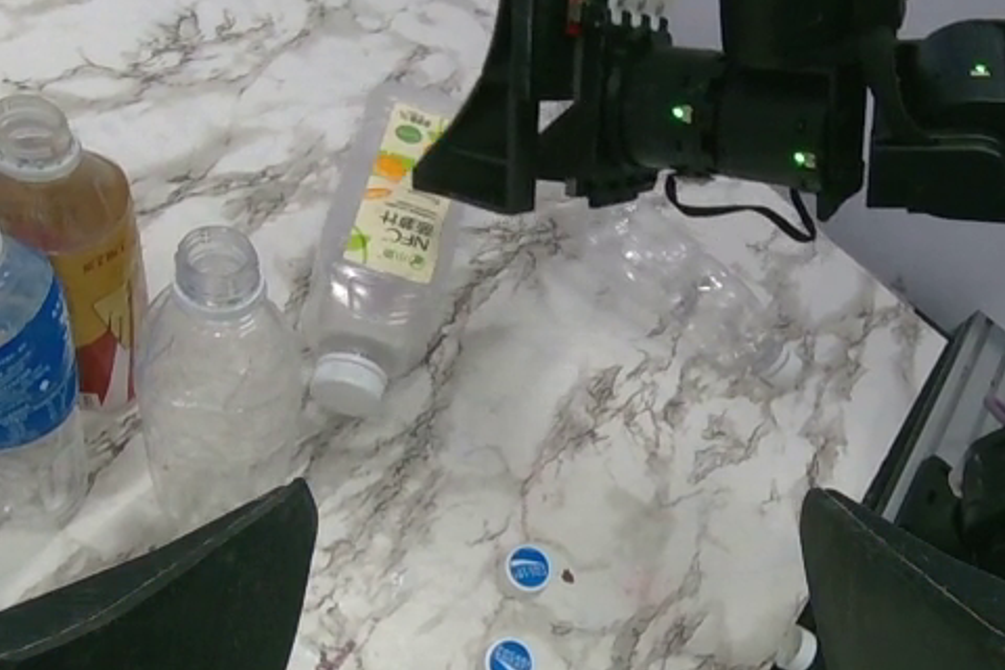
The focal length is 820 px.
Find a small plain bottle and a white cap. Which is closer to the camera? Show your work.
Small plain bottle: pixel (220, 352), depth ≈ 30.9 cm
White cap: pixel (346, 382), depth ≈ 45.8 cm
Comparison: 30.9 < 45.8
Closer: small plain bottle
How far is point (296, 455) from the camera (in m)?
0.481
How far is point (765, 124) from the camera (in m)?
0.353
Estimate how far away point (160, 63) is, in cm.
58.3
